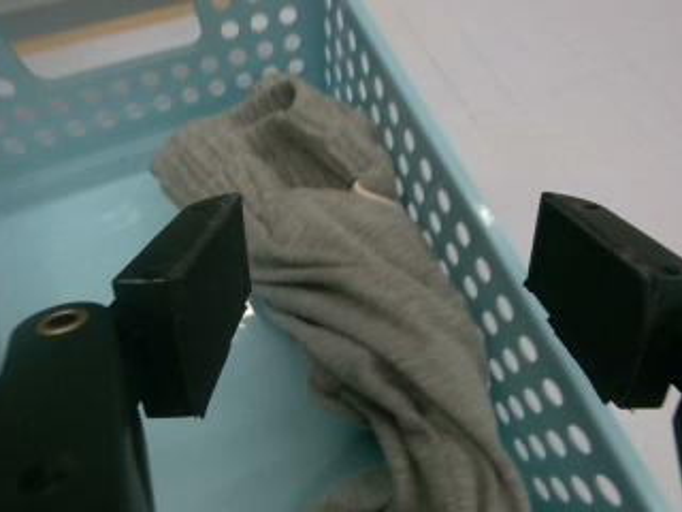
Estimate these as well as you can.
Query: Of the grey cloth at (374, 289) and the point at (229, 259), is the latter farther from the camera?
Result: No.
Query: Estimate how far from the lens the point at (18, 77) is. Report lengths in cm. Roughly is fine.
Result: 22
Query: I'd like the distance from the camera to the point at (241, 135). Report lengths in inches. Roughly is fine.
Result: 8
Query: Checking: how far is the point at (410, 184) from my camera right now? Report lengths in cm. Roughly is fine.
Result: 20
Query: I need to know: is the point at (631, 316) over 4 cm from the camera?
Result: Yes.
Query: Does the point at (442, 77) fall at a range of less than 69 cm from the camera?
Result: Yes.
